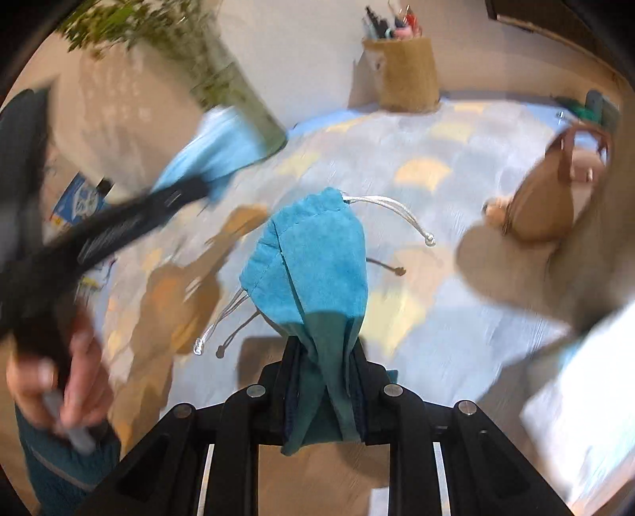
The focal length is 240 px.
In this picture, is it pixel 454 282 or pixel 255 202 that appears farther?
pixel 255 202

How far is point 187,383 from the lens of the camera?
20.2 centimetres

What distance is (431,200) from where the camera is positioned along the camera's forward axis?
0.196m

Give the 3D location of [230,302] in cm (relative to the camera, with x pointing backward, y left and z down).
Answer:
(-22.6, 8.7, 2.1)

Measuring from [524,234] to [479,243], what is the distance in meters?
0.041

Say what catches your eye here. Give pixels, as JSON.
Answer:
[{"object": "teal sleeve", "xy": [51, 468]}]

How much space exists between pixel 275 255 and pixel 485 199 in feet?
0.626

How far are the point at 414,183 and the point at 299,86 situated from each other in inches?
10.25

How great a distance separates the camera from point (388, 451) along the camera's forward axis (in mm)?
127

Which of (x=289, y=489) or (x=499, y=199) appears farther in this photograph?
(x=499, y=199)

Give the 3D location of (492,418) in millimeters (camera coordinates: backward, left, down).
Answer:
(-109, -111, 88)

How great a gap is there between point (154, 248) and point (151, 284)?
0.077 m

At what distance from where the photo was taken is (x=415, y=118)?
25.4cm

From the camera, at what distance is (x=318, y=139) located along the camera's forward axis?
0.297 m

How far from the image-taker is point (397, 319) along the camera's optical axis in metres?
0.165

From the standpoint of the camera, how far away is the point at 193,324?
232mm

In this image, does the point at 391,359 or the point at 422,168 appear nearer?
the point at 391,359

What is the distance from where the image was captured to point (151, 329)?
25.5 cm
